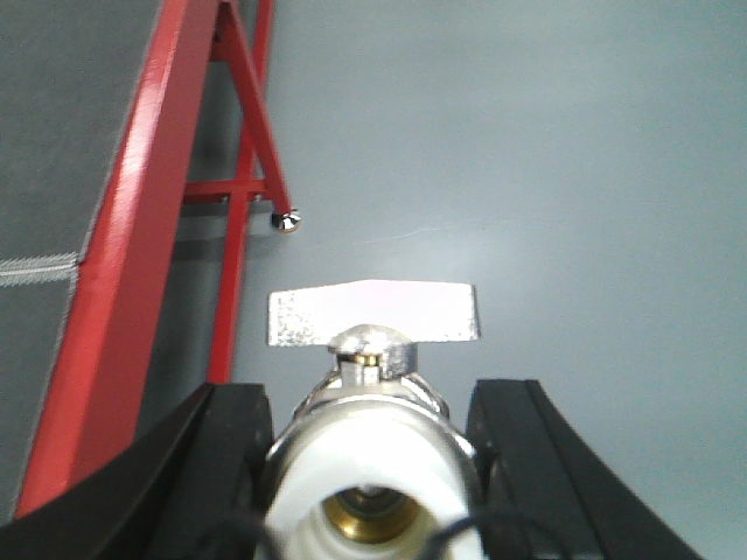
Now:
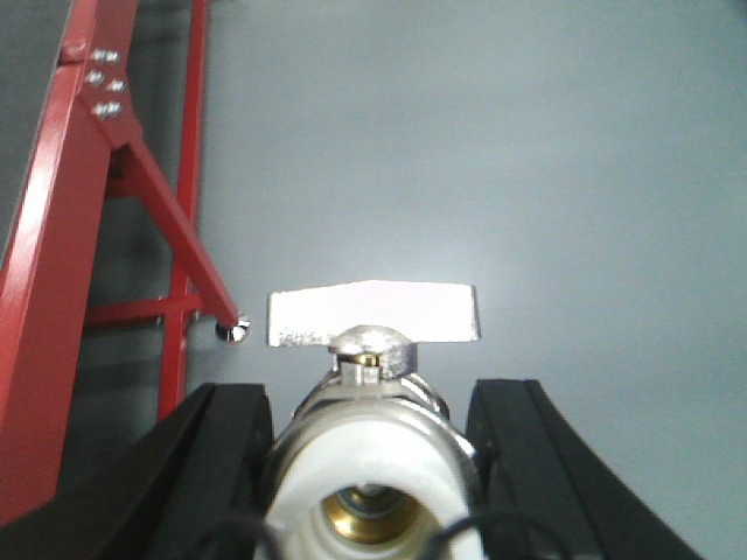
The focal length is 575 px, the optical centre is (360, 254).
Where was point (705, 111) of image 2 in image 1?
[728, 80]
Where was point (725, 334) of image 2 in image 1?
[733, 284]
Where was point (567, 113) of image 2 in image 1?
[593, 77]
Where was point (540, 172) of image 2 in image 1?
[564, 130]
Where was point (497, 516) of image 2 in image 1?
on the gripper
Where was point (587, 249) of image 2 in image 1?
[605, 202]
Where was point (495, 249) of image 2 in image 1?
[516, 198]
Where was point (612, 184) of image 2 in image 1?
[632, 144]
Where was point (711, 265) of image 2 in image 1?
[724, 221]
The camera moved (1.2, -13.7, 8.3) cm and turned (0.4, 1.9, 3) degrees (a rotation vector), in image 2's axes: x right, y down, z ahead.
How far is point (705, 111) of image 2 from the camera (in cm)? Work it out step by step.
Same point in image 1: (728, 80)
Lens distortion: small
Without the rotation = (728, 80) rotated by (-0.4, -1.9, -3) degrees = (692, 70)
Shift in y = 70 - 111 = -41 px
Pixels from centre = 70 - 254 = -184 px
Depth = (focal length * move down - pixels from centre * move ahead) / shift = (575 * (-13.7) - (-184) * 8.3) / (-41) = (-7877.5 - (-1527.2)) / (-41) = -6350.3 / (-41) = 154.9 cm
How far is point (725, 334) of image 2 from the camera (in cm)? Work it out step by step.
Same point in image 1: (733, 284)
Lens distortion: small
Without the rotation = (733, 284) rotated by (-0.4, -1.9, -3) degrees = (708, 269)
Shift in y = 269 - 334 = -65 px
Pixels from centre = 269 - 254 = 15 px
Depth = (focal length * move down - pixels from centre * move ahead) / shift = (575 * (-13.7) - 15 * 8.3) / (-65) = (-7877.5 - 124.5) / (-65) = -8002 / (-65) = 123.1 cm
